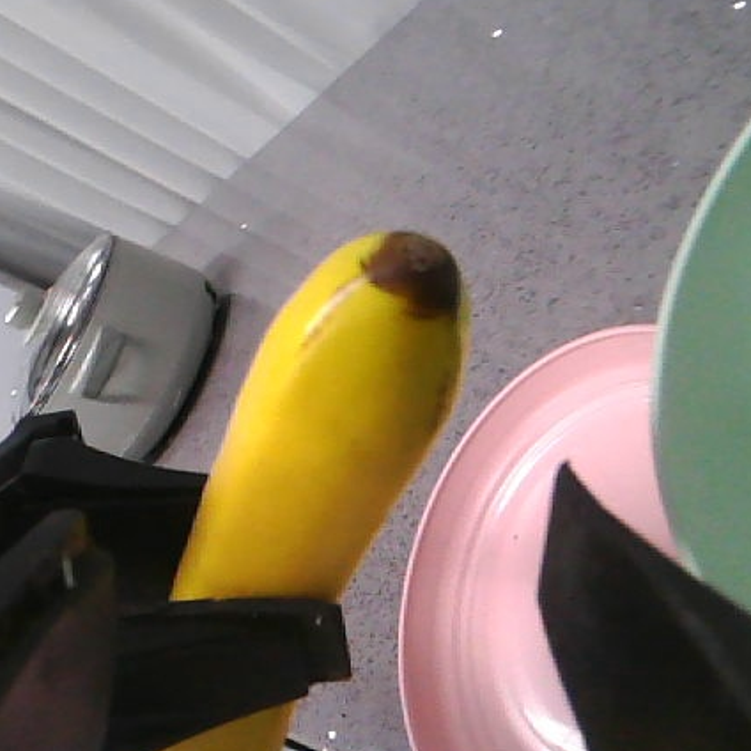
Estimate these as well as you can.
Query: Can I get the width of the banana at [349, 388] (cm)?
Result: around 3.8 centimeters
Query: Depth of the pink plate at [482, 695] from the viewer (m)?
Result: around 0.358 meters
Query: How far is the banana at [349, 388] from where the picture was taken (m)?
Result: around 0.154 meters
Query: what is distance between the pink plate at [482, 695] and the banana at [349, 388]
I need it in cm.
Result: around 25.6 centimeters
